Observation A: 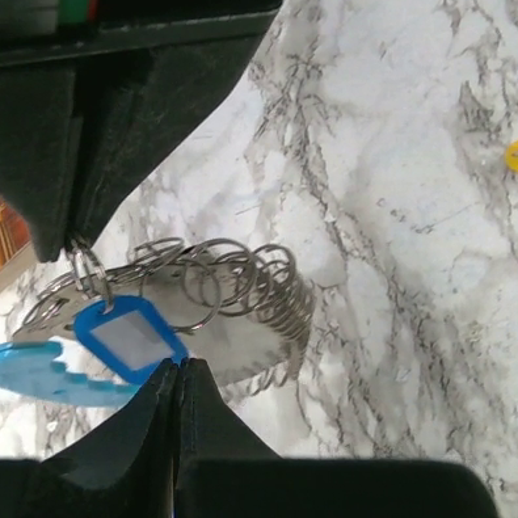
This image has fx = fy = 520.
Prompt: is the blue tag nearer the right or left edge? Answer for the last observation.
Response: Left.

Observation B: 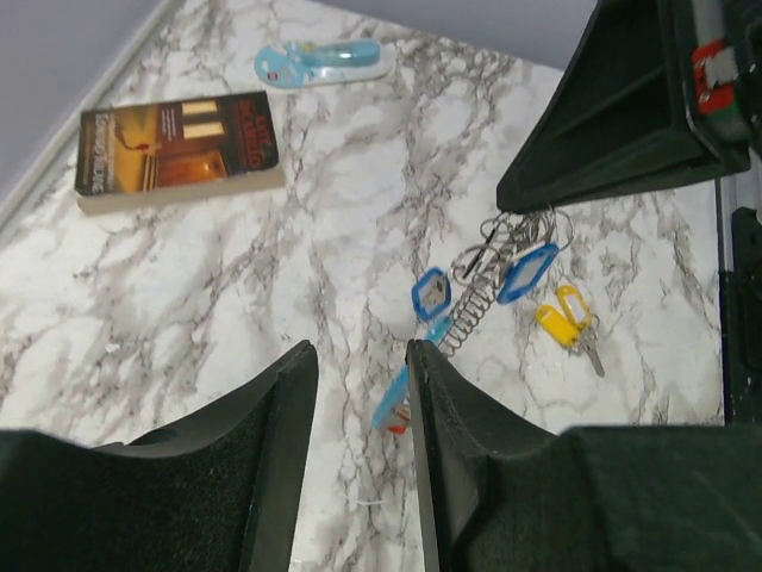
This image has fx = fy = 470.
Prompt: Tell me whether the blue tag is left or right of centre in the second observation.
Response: Right.

